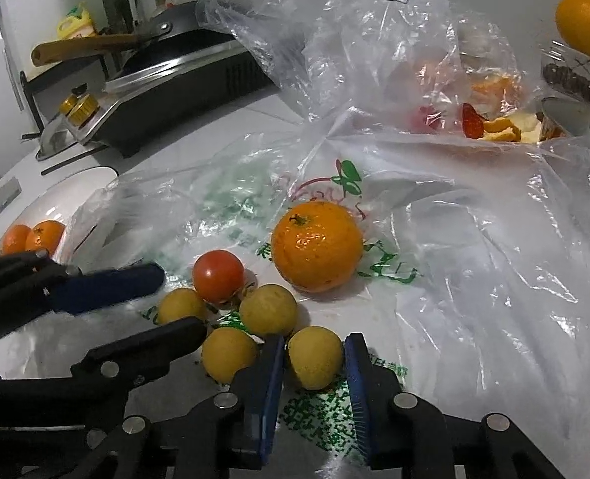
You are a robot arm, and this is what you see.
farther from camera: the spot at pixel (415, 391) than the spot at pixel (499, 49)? no
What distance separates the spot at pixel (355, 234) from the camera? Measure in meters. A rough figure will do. 0.14 m
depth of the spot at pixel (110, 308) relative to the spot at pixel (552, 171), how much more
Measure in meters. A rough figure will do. 0.08 m
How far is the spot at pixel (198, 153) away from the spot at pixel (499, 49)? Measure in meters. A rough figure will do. 0.34 m
